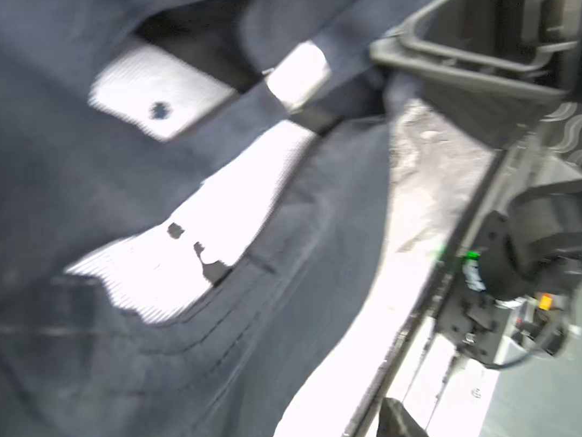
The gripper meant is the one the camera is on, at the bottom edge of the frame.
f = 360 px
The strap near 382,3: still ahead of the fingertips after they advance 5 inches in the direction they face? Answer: no
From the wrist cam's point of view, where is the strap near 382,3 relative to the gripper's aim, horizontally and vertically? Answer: About 1.6 inches to the right and 3.6 inches up.
